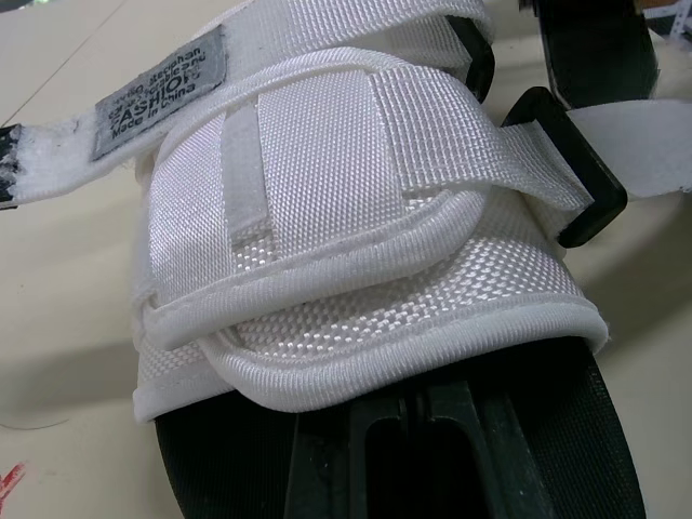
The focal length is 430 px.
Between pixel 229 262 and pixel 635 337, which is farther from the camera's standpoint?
pixel 635 337

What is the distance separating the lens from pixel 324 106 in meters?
0.068

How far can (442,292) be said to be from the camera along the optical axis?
62 mm

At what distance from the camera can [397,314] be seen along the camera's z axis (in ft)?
0.203

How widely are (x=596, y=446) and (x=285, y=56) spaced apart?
0.085 metres

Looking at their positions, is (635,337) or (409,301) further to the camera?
(635,337)

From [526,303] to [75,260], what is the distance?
0.147 m

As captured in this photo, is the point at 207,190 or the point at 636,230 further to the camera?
the point at 636,230

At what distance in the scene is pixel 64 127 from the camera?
4.06 inches

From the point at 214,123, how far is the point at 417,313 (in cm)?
5.1

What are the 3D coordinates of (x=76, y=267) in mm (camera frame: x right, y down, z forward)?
(-92, 3, 143)

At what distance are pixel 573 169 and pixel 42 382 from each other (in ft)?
0.458

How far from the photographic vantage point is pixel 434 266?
0.063m

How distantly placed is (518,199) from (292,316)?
0.146 ft

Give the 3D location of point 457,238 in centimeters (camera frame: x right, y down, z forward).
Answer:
(1.6, -0.3, 6.3)

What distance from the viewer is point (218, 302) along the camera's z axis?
0.065 m

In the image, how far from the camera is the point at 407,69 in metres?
0.069

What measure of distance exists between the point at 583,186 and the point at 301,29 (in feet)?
0.193

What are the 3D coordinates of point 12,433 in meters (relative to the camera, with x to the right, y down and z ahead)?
(-0.084, 0.044, 0.105)

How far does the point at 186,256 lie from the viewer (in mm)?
70

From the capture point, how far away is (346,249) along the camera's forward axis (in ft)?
0.198
